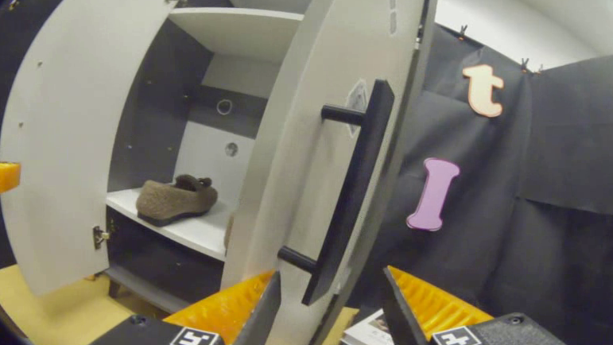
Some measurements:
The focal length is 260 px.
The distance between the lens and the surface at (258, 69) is 64.9 cm.
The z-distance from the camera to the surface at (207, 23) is 41.4 cm.
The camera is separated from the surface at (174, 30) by 42.6 cm.
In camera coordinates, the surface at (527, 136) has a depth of 80.0 cm.
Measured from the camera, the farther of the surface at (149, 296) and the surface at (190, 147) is the surface at (190, 147).
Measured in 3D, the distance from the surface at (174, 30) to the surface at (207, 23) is 8.9 cm.
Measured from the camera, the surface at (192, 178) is 49.7 cm away.
